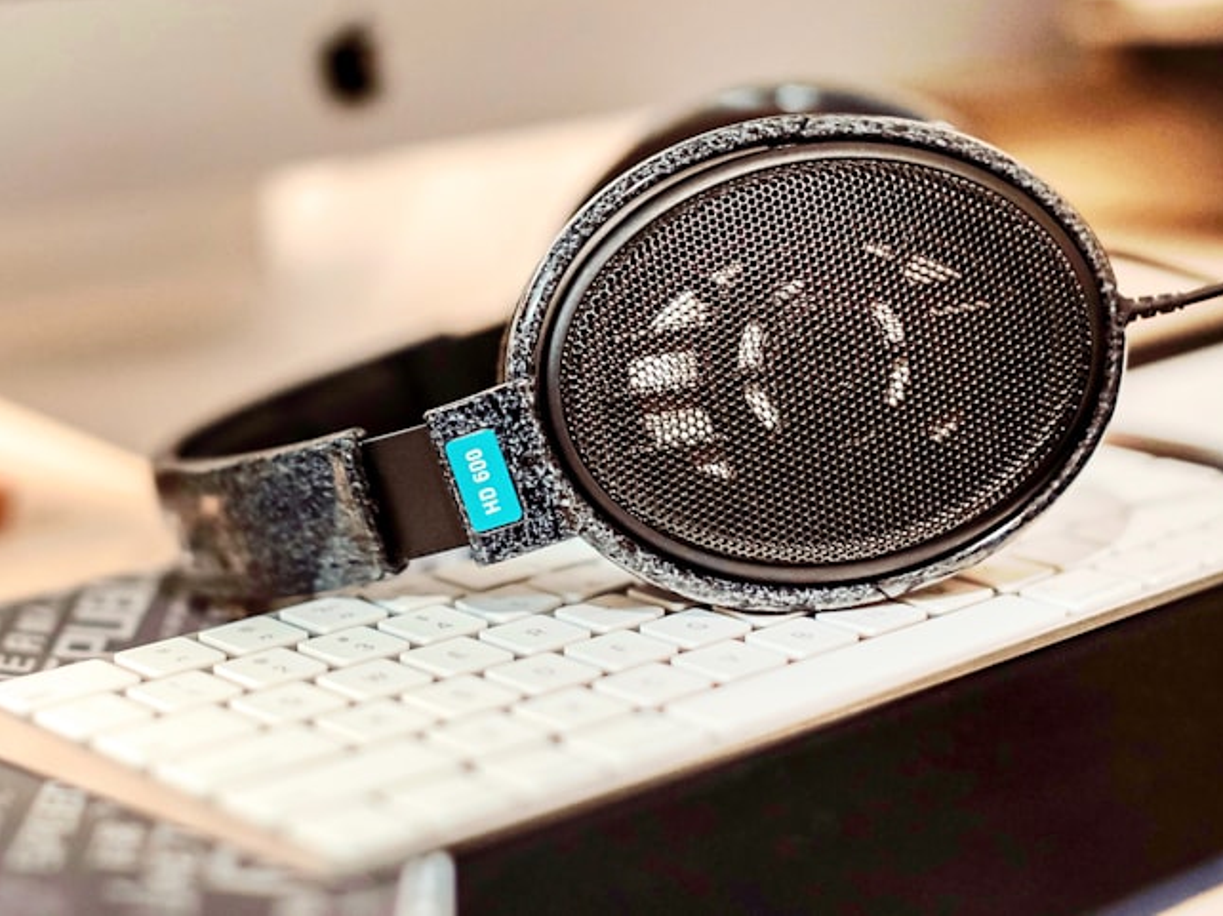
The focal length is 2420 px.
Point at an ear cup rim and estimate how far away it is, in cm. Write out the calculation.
Location: (766, 149)
Endpoints: (503, 355), (1121, 355)
Span in pixels = 1121 - 503 = 618 px
Actual span ~ 11.0 cm
Distance from the camera = focal length * actual span / span in pixels = 2420 * 11.0 / 618 = 43.1 cm
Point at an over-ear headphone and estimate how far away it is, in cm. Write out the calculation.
Location: (713, 378)
Endpoints: (172, 515), (1109, 278)
Span in pixels = sqrt((1109 - 172)**2 + (515 - 278)**2) = 967 px
Actual span ~ 17.3 cm
Distance from the camera = focal length * actual span / span in pixels = 2420 * 17.3 / 967 = 43.3 cm
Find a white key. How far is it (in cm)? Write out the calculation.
Location: (867, 671)
Endpoints: (681, 720), (1054, 614)
Span in pixels = sqrt((1054 - 681)**2 + (720 - 614)**2) = 388 px
Actual span ~ 6.6 cm
Distance from the camera = focal length * actual span / span in pixels = 2420 * 6.6 / 388 = 41.2 cm
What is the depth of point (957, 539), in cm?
43.9
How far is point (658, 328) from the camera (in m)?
0.43
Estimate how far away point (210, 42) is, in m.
0.60
